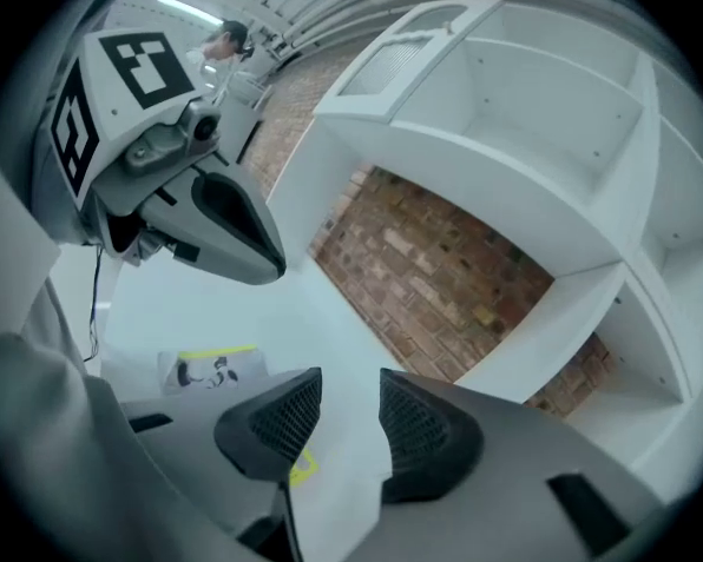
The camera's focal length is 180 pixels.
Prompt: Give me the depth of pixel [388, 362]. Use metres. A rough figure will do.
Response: 0.46 m

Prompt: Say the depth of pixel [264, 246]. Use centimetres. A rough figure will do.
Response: 12 cm

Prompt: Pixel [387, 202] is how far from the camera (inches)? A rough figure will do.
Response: 24 in

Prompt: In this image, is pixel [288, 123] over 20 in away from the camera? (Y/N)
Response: Y

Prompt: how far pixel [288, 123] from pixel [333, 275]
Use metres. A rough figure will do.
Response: 1.40 m

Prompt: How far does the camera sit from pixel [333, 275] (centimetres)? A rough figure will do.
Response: 74 cm

